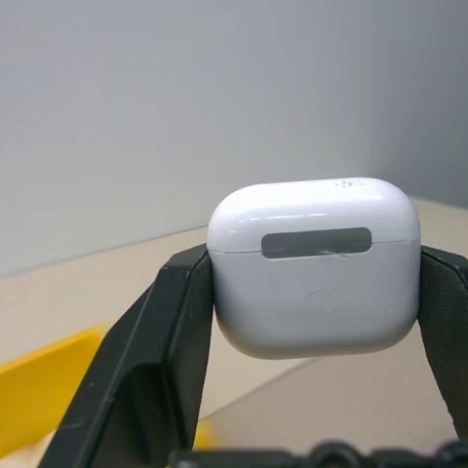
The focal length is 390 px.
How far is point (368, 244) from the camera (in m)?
0.085
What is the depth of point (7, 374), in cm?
23.6
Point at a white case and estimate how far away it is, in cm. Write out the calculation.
Pixel: (314, 257)
Endpoints: (214, 275), (419, 260)
Size in the image = sqrt((419 - 214)^2 + (275 - 260)^2) = 206 px
Actual size ≈ 4.7 cm
Depth = focal length * actual size / size in the image = 390 * 4.7 / 206 = 8.9 cm
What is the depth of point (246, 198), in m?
0.088
